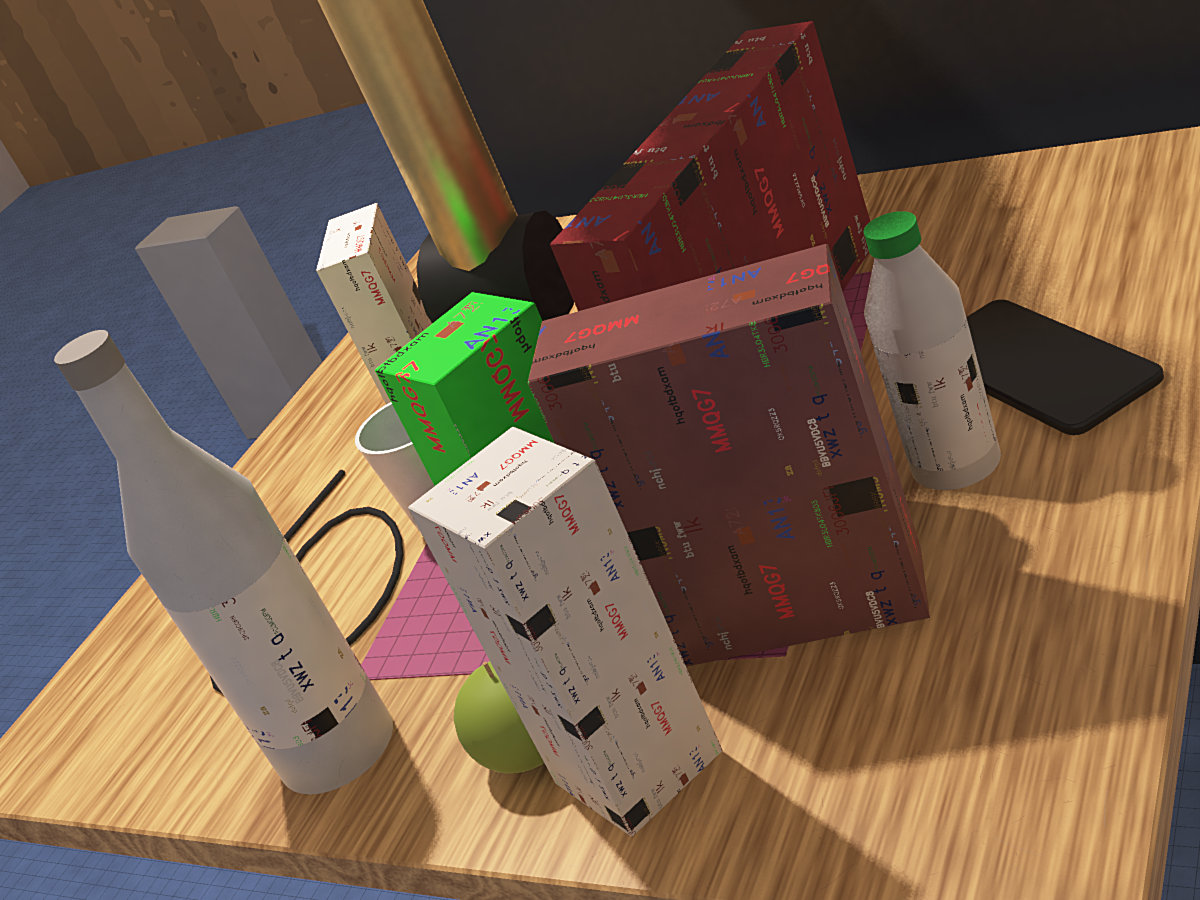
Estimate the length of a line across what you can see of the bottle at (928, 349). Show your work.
Physical size ≈ 5.5 cm
Edges: (878, 362), (971, 338)
Size in the image = √((971 − 878)² + (362 − 338)²) = 96 px
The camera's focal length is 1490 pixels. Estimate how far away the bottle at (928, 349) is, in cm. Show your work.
Distance = focal length × physical size ÷ size in the image = 1490 × 5.5 ÷ 96 = 85.4 cm
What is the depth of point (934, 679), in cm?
79.0
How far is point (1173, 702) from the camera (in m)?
0.725
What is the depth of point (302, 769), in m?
0.879
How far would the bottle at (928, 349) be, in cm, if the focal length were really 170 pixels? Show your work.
Distance = focal length × physical size ÷ size in the image = 170 × 5.5 ÷ 96 = 9.7 cm
